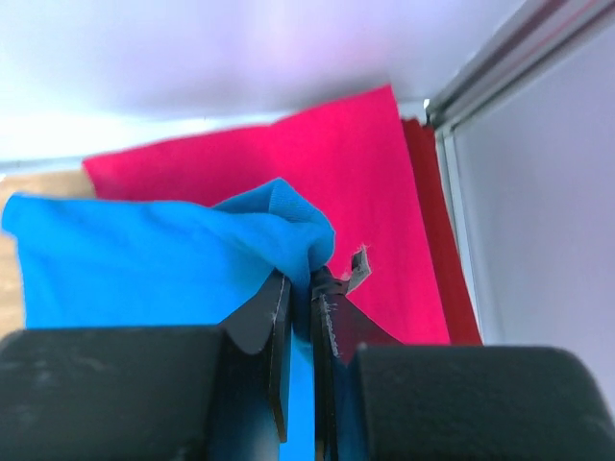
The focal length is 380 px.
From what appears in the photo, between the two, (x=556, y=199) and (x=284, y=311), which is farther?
(x=556, y=199)

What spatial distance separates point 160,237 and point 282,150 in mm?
113

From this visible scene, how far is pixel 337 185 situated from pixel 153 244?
0.131m

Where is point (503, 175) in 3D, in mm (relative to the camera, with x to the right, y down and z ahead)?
(150, -42, 289)

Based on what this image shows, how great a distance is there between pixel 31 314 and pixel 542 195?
13.08 inches

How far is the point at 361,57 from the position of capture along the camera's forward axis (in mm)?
238

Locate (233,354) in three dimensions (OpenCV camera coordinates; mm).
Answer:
(-8, 14, 41)

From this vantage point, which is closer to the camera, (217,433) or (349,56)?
(217,433)

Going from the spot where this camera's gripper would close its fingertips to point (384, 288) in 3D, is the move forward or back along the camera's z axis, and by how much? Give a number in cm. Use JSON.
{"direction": "forward", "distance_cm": 11.6}

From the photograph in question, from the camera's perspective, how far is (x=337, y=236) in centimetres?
26.6

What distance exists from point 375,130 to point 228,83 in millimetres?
110

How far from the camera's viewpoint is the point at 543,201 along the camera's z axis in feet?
0.816

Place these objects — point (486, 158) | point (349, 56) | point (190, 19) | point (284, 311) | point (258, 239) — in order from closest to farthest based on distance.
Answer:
point (284, 311) → point (258, 239) → point (190, 19) → point (349, 56) → point (486, 158)

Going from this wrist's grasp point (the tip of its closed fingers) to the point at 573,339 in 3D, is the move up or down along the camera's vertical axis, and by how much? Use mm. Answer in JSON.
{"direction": "down", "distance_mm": 51}

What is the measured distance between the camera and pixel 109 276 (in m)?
0.211

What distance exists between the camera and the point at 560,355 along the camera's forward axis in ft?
0.110

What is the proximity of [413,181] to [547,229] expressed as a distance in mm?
94

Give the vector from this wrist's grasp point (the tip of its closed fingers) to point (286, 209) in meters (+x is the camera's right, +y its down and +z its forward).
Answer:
(-0.006, -0.026, 0.002)

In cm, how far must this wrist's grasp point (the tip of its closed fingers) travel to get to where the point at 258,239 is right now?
2.2

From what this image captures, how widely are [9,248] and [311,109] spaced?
25.7cm

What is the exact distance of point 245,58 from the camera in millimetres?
220

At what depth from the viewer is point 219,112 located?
0.291 metres

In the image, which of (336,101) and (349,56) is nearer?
(349,56)

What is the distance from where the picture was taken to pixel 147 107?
264 millimetres

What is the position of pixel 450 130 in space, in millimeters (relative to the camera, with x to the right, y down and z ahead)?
(129, -91, 342)

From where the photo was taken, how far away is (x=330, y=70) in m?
0.251

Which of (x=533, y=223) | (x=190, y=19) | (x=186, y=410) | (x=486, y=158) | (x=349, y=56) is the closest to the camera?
(x=186, y=410)
